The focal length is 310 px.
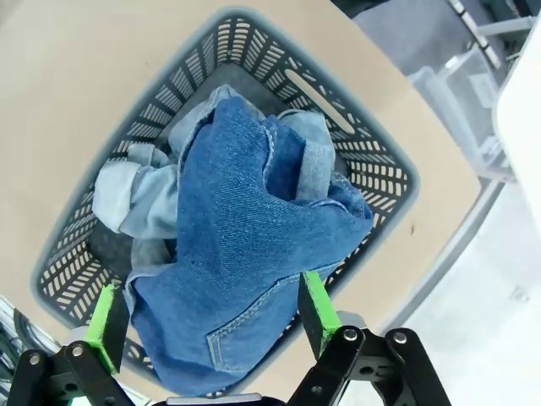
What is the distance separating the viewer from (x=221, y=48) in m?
0.26

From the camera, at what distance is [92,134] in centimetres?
31.2

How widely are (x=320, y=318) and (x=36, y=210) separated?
0.40 meters

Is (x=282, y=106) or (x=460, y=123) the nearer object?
(x=282, y=106)

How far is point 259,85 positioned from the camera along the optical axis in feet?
1.06

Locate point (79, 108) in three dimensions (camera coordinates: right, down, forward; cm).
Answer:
(-23.0, -12.0, 30.2)

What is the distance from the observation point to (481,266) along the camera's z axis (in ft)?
3.97

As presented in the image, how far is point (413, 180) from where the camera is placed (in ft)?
0.84

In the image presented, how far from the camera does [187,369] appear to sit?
196 mm

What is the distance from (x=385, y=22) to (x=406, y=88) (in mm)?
973

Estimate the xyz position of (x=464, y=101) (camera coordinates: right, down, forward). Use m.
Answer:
(0.888, -0.494, 1.138)

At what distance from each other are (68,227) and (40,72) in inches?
9.27

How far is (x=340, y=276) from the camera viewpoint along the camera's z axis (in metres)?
0.26

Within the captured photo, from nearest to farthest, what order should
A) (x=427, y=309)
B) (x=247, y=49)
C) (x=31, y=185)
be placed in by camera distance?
(x=247, y=49), (x=31, y=185), (x=427, y=309)

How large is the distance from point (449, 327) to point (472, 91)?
3.671ft

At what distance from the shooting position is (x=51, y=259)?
0.729 feet

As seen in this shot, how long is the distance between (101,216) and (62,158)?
16.9cm

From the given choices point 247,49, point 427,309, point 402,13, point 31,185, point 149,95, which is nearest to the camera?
point 149,95

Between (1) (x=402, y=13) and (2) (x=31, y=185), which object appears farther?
(1) (x=402, y=13)

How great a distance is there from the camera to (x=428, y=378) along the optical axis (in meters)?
0.07

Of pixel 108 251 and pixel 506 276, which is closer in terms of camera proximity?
pixel 108 251

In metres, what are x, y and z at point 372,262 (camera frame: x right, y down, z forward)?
(0.141, 0.075, 0.405)

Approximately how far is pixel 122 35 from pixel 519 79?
0.63 meters
